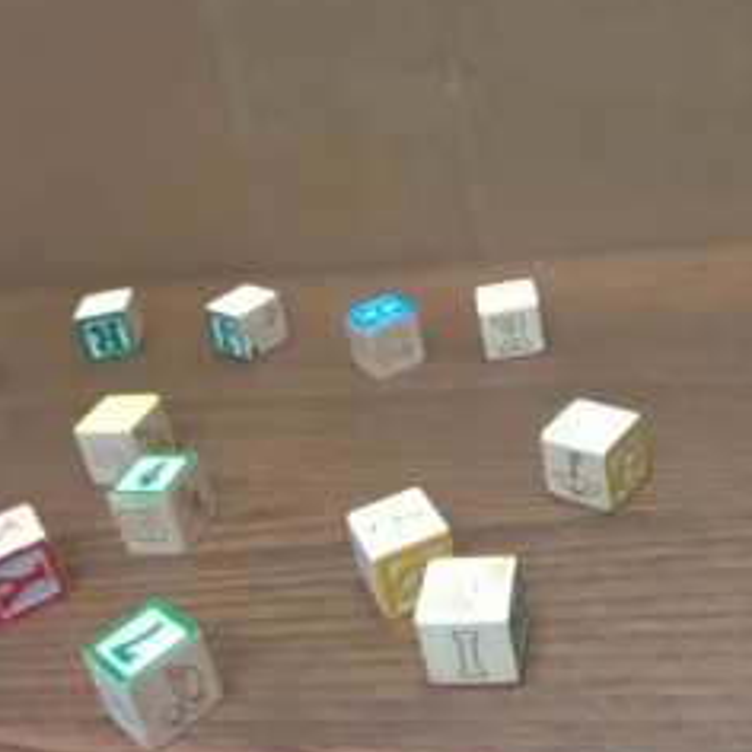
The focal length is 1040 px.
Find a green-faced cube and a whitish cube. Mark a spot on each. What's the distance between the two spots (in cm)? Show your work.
Green-faced cube: pixel (160, 495), depth ≈ 41.7 cm
Whitish cube: pixel (591, 441), depth ≈ 40.3 cm
Offset across the image ≈ 17.4 cm
Depth offset = 41.7 - 40.3 = 1.4 cm
Total distance = sqrt(offset across the image^2 + depth offset^2) = sqrt(17.4^2 + 1.4^2) = 17.5 cm
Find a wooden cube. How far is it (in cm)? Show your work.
Location: (154, 670)
Edge pixels: (118, 621), (191, 722)
Apparent span = sqrt((191 - 118)^2 + (722 - 621)^2) = 125 px
Real span ≈ 4.1 cm
Distance = focal length * real span / apparent span = 1040 * 4.1 / 125 = 34.1 cm
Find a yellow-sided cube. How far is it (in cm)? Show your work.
Location: (399, 533)
Edge pixels: (361, 572), (447, 529)
Apparent span = sqrt((447 - 361)^2 + (572 - 529)^2) = 96 px
Real span ≈ 3.3 cm
Distance = focal length * real span / apparent span = 1040 * 3.3 / 96 = 35.8 cm
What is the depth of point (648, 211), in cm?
62.7
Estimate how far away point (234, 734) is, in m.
0.336
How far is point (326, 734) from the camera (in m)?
0.330
